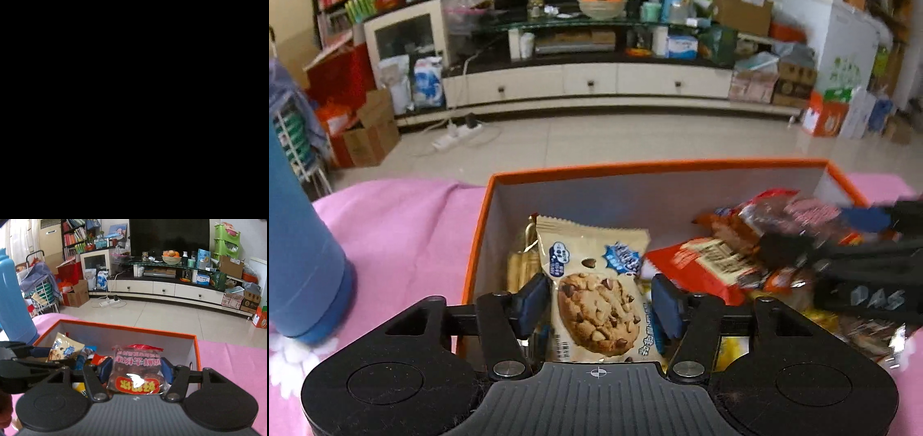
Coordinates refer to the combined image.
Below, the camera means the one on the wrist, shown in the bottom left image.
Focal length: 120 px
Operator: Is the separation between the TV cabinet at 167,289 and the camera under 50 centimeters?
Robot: No
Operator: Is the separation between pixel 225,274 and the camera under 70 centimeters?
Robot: No
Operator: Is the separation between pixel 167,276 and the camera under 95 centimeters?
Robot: No
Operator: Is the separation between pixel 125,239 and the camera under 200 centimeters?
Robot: Yes
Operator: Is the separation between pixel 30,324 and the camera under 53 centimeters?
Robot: Yes
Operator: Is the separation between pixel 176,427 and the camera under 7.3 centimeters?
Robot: Yes
